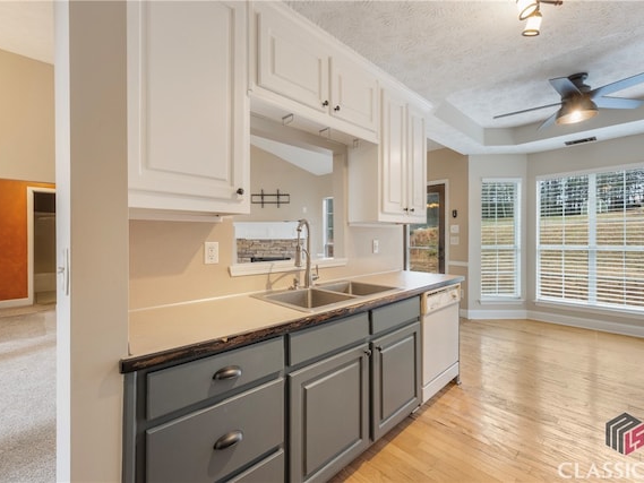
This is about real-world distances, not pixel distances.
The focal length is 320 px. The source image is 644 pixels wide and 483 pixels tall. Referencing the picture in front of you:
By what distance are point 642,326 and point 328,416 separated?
456 cm

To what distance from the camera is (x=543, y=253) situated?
4.59m

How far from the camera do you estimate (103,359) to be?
3.08 ft

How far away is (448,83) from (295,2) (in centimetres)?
158

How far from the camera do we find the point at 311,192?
26.9ft

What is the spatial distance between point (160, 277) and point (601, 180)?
5.27 m

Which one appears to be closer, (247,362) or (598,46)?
(247,362)

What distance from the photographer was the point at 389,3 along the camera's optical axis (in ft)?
5.96

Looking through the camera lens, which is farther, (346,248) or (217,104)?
(346,248)

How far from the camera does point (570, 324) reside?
4.30 metres

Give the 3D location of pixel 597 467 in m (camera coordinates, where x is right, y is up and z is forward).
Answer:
(1.53, -1.26, 1.69)

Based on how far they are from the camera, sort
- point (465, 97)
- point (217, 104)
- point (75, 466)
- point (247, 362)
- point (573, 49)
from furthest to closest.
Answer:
point (465, 97)
point (573, 49)
point (217, 104)
point (247, 362)
point (75, 466)

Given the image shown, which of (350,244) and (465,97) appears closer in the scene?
(350,244)

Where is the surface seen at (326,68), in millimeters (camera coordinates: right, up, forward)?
(32, 1082, 1983)

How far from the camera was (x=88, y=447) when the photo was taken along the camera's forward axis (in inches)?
36.4

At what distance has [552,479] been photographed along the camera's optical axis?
1620mm

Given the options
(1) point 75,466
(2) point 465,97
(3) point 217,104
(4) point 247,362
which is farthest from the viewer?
(2) point 465,97

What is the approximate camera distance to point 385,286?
219 cm

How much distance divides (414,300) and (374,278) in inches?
21.3

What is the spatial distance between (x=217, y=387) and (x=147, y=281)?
71cm

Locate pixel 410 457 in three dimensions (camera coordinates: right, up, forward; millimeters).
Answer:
(517, -1258, 1823)

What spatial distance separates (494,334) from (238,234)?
530 cm

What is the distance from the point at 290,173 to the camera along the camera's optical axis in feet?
25.9
